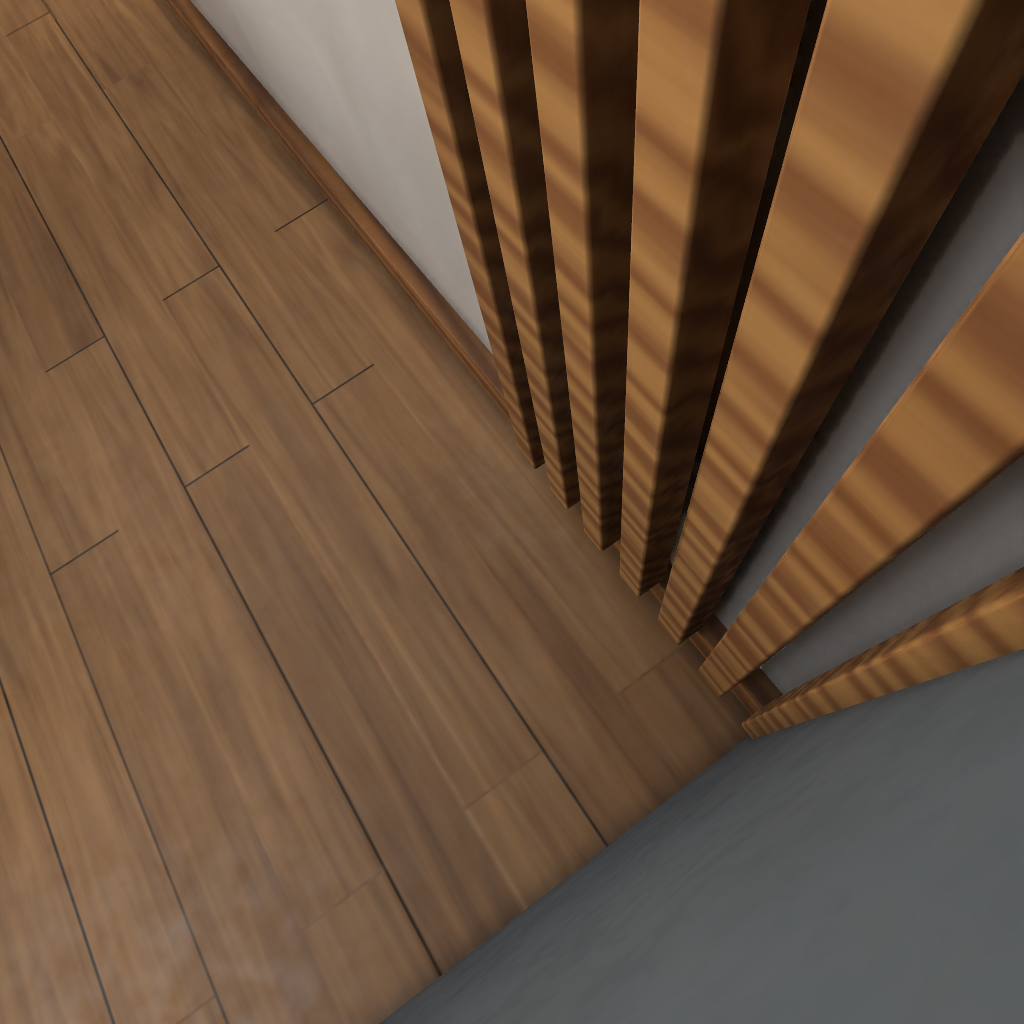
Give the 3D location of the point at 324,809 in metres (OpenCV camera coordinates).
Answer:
(-0.280, 0.444, 1.011)

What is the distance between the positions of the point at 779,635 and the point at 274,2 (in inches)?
45.12

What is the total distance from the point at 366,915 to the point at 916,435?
3.195 feet

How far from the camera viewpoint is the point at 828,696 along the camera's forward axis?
21.31 inches

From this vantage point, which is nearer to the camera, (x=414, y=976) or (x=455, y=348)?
(x=414, y=976)

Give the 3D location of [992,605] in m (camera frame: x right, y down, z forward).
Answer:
(0.213, 0.041, 0.300)

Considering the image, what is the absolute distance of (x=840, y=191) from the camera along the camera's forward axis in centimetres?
23.5

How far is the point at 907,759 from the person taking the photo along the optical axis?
265 mm

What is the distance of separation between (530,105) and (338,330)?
0.989 meters

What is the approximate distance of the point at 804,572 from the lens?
0.442 meters

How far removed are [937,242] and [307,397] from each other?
45.45 inches

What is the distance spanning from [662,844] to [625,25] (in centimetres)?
55.0

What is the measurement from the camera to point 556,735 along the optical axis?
3.297 feet

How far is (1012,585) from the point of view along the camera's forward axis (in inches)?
11.93

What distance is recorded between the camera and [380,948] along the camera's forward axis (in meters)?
0.932

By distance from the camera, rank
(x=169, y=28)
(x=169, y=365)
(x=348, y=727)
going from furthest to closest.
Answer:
1. (x=169, y=28)
2. (x=169, y=365)
3. (x=348, y=727)

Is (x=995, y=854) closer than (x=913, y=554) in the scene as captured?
Yes

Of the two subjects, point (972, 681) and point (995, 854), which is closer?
point (995, 854)

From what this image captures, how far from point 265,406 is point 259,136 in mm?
751

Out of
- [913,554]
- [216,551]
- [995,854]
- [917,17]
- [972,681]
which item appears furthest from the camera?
[216,551]

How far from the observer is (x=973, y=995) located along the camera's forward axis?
0.109 metres

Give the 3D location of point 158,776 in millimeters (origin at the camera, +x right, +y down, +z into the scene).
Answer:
(-555, 415, 1063)

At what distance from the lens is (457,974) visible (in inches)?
29.69
